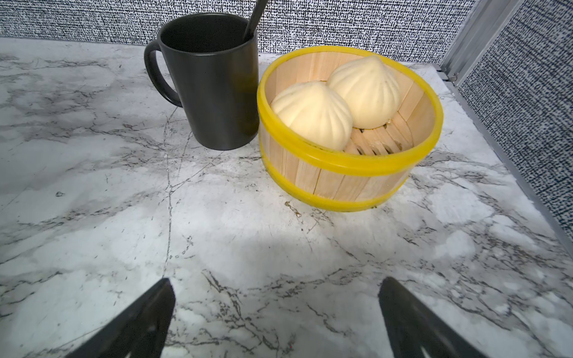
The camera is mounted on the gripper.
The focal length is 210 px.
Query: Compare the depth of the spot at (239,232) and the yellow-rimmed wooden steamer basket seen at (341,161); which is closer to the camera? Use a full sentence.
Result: Of the spot at (239,232) and the yellow-rimmed wooden steamer basket seen at (341,161), the shallower in depth is the yellow-rimmed wooden steamer basket seen at (341,161).
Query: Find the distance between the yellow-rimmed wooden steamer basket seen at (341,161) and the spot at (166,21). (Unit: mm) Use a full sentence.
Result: The direct distance between the yellow-rimmed wooden steamer basket seen at (341,161) and the spot at (166,21) works out to 387 millimeters.
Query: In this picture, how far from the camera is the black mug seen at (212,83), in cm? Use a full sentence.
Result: The distance from the camera to the black mug seen at (212,83) is 16.6 centimeters.
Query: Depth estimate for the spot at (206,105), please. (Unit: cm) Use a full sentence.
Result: Looking through the camera, the spot at (206,105) is about 18.2 centimeters away.
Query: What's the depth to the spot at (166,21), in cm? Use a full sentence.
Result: The spot at (166,21) appears at a camera distance of 33.6 centimeters.
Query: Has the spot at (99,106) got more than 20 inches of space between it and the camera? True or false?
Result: false
